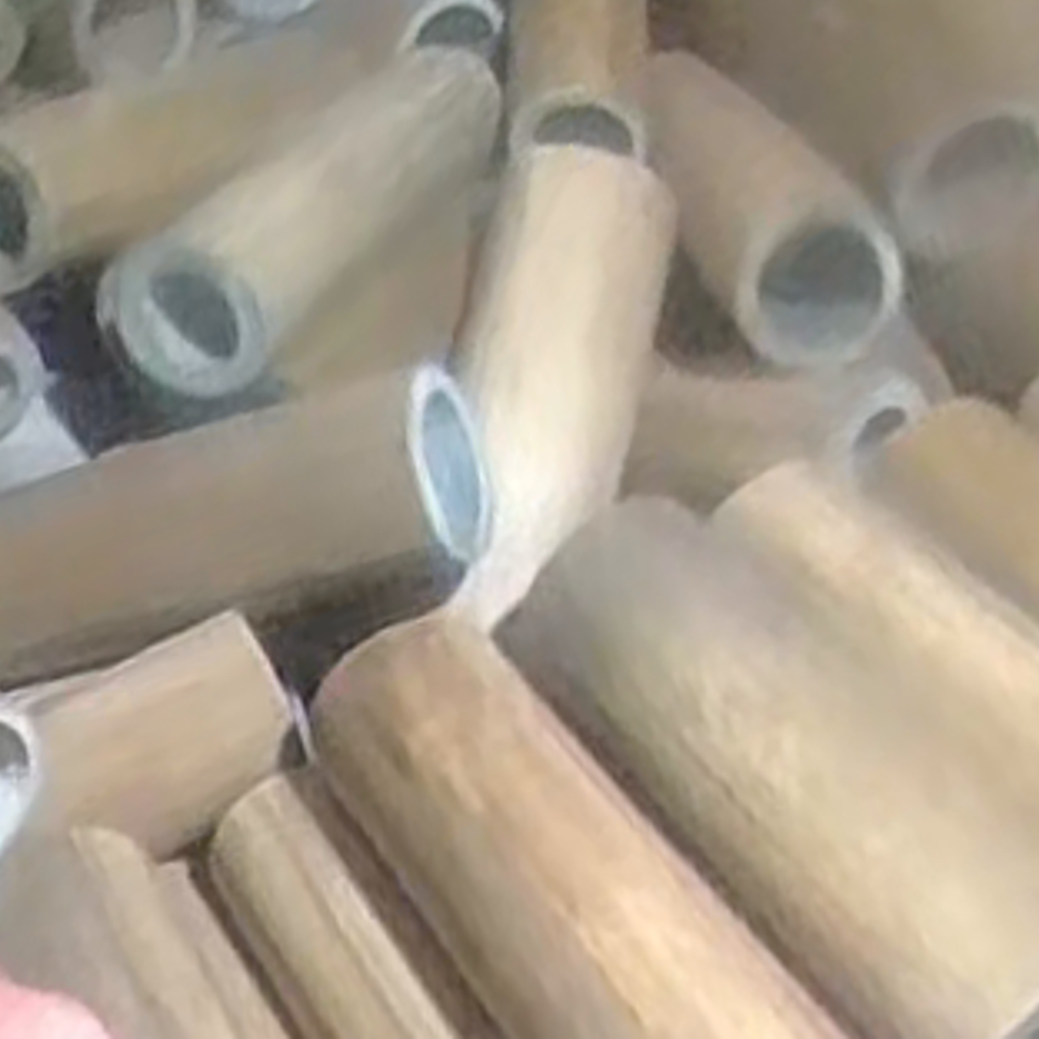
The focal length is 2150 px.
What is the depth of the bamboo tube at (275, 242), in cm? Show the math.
Edge pixels: (126, 359), (502, 91)
Physical size ~ 14.9 cm
Size in the image = sqrt((502 - 126)**2 + (359 - 91)**2) = 462 px
Depth = focal length * physical size / size in the image = 2150 * 14.9 / 462 = 69.3 cm
